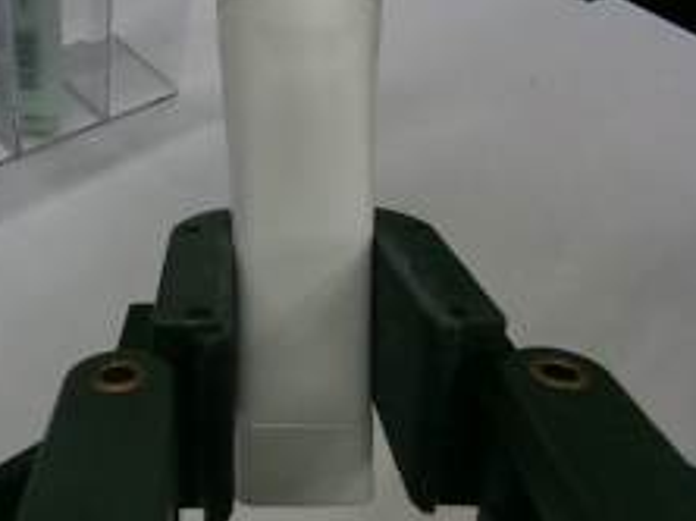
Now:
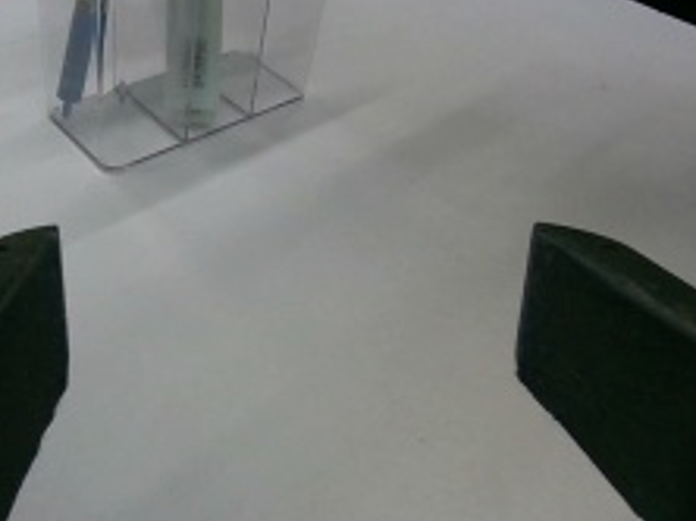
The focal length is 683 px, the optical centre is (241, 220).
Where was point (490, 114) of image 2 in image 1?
[398, 115]
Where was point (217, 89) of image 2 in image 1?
[63, 88]
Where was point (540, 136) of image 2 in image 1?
[452, 143]
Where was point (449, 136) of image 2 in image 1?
hidden
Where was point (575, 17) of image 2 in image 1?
out of view
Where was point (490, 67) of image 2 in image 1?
[407, 55]
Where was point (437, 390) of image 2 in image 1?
hidden
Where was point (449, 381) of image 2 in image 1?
hidden
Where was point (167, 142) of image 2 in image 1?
out of view
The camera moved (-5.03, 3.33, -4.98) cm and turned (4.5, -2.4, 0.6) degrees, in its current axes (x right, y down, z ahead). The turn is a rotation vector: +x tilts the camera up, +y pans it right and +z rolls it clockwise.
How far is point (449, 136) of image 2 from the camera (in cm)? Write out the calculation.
In image 1: hidden, so can't triangulate
Depth ≈ 36.1 cm
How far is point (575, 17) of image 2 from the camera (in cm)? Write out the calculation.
In image 1: out of view, so can't triangulate
Depth ≈ 49.6 cm
